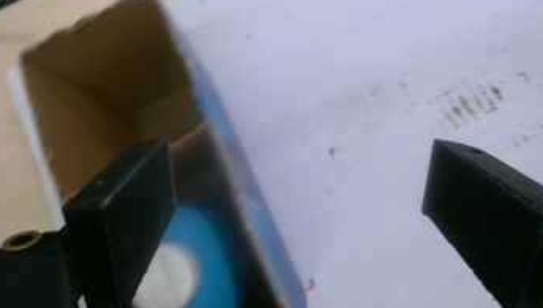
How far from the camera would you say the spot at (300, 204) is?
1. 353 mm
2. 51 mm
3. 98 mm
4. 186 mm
1
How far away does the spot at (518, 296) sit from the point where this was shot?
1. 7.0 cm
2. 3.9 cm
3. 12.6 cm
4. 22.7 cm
1
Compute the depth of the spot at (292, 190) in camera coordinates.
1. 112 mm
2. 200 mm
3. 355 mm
3
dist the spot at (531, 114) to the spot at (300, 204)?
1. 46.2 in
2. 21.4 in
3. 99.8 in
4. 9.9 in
4
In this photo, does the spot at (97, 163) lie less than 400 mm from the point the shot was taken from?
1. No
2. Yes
2
